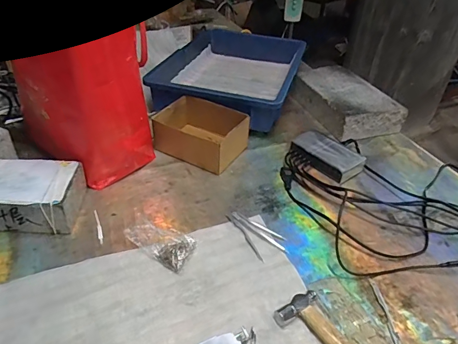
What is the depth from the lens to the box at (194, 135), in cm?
73.0
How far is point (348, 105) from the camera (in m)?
0.852
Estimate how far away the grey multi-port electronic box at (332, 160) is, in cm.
72.3
